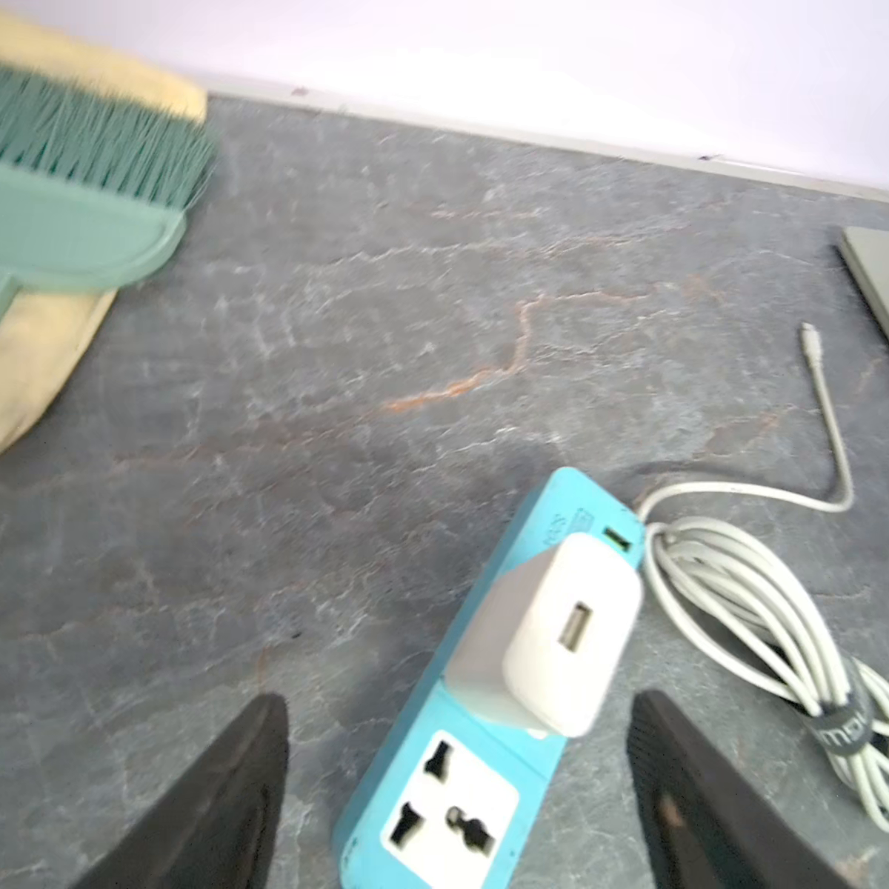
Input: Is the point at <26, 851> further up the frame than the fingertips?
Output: No.
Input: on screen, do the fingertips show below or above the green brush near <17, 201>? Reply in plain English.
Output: In the photo, the fingertips are below the green brush near <17, 201>.
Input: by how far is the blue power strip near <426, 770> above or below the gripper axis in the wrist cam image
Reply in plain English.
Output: Moving 74 mm down aligns it.
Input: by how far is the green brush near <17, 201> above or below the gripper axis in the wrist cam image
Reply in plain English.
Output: Moving 77 mm up aligns it.
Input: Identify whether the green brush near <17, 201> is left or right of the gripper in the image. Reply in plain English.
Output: Left, judging by the image.
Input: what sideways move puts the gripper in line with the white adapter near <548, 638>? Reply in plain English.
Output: 26 mm right to line up with the white adapter near <548, 638>.
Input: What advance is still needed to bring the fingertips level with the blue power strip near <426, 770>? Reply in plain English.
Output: Roughly 36 mm ahead of the tips.
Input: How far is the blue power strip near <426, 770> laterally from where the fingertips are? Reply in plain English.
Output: Approximately 7 mm left.
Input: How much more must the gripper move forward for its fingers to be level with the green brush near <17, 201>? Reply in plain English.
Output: The green brush near <17, 201>: 169 mm.
